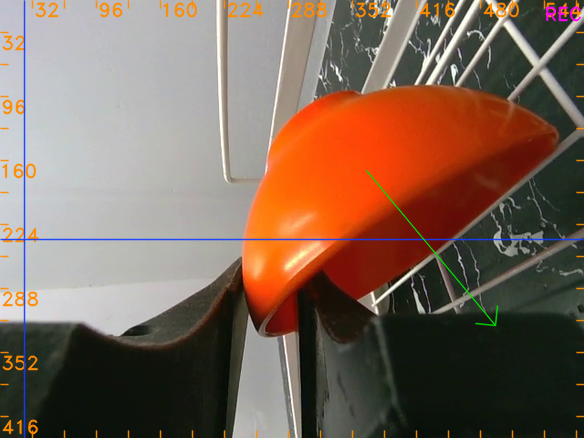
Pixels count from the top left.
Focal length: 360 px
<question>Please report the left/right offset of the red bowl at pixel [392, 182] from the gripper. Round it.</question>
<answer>Right: 0.03 m.</answer>
